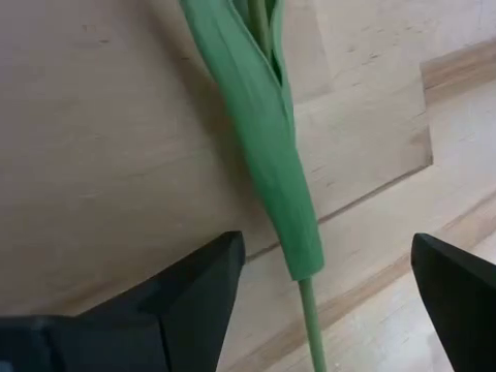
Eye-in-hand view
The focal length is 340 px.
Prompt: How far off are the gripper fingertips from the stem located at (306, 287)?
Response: Approx. 1.6 centimeters

